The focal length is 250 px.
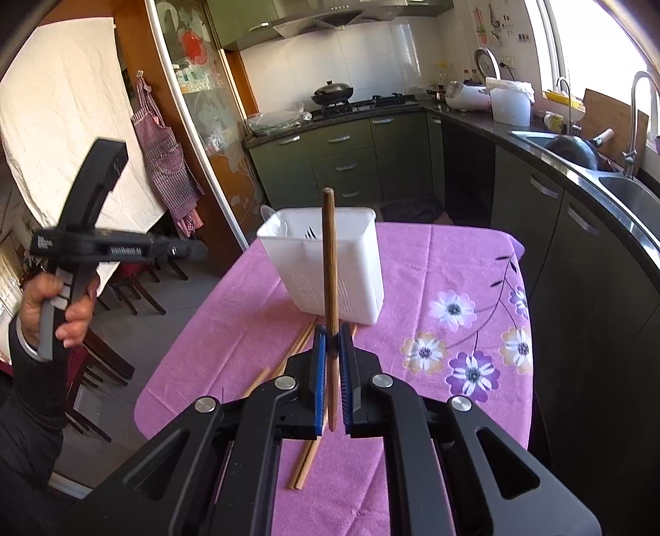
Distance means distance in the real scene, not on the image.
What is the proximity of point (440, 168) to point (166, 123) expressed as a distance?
1722 millimetres

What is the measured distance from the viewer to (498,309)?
317mm

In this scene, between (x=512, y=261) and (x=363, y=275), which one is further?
(x=512, y=261)

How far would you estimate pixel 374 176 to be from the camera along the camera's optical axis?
178.3 centimetres

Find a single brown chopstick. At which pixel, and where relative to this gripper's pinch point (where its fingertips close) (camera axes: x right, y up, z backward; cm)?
(329, 264), offset (0.0, 4.0, 1.1)

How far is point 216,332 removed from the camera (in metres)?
0.43

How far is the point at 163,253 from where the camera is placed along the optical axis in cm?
19.4

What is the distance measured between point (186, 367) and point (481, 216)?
1293mm

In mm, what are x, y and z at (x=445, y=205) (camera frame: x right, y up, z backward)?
(830, 475, -1619)

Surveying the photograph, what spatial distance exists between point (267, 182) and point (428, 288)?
1724 millimetres

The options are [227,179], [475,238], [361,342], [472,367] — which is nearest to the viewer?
[472,367]

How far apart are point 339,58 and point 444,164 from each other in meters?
1.29

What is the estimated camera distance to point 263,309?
0.44 metres

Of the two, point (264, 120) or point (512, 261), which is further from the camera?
point (264, 120)

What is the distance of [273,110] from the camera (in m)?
1.88

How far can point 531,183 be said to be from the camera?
0.58 m

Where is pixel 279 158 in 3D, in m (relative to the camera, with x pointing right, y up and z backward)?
(-0.353, 0.829, -1.694)

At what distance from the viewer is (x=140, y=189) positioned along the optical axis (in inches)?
40.36
